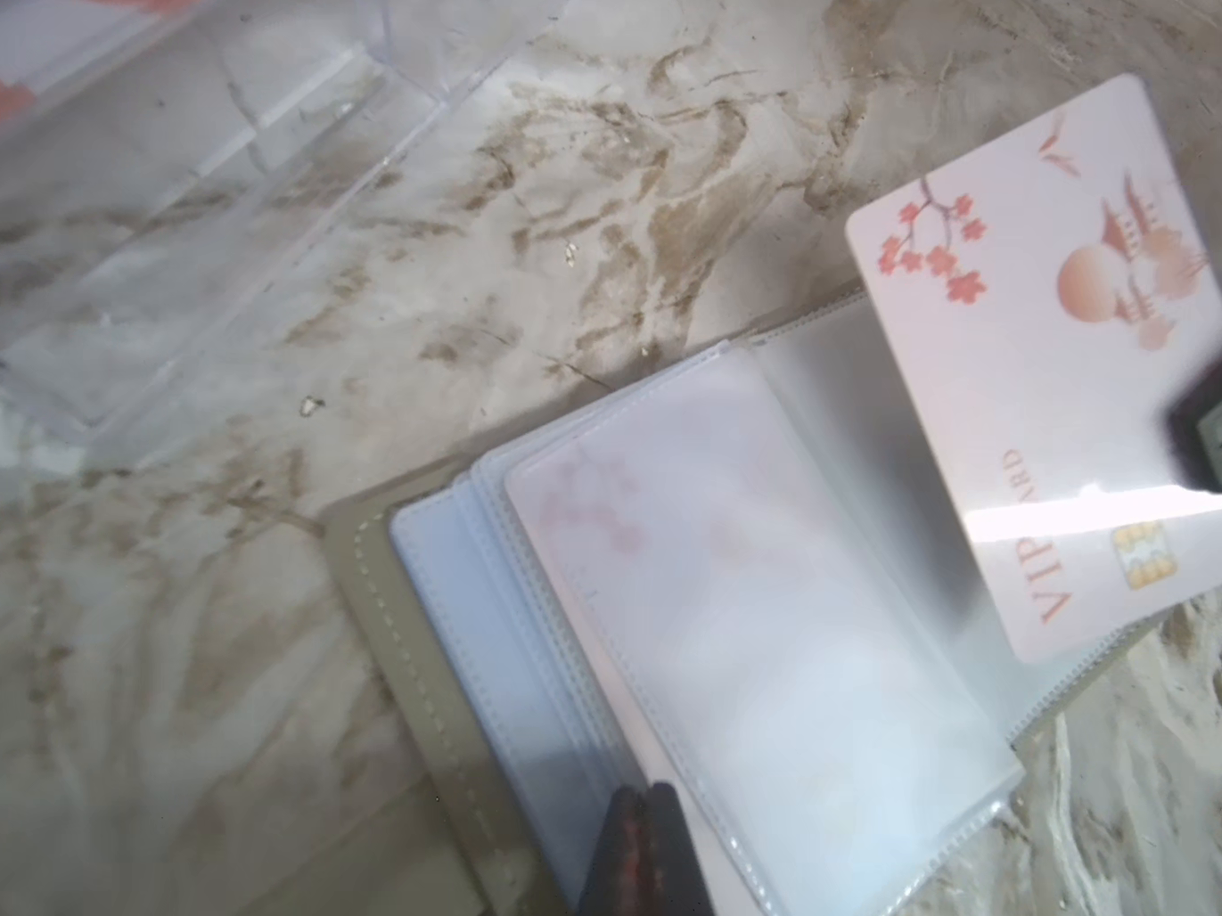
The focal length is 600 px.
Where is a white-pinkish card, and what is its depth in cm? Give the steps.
Pixel: (1042, 287)
Endpoints: (988, 144), (1171, 604)
Apparent size = sqrt((1171 - 988)^2 + (604 - 144)^2) = 495 px
Physical size ≈ 8.6 cm
Distance from the camera = focal length * physical size / apparent size = 600 * 8.6 / 495 = 10.4 cm
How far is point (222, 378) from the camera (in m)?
0.105
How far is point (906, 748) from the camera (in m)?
0.110
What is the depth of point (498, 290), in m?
0.128
